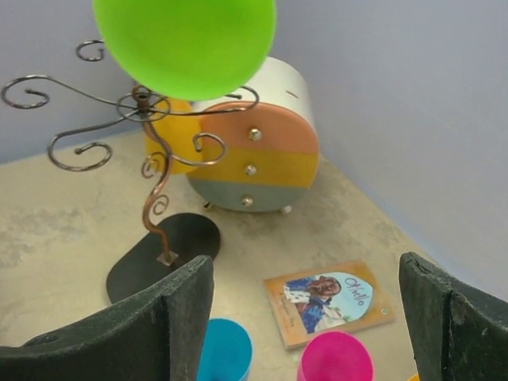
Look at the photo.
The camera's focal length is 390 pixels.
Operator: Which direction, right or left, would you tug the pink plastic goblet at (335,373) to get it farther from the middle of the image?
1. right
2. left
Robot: 1
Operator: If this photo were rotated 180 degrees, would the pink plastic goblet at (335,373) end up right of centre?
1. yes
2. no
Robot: 2
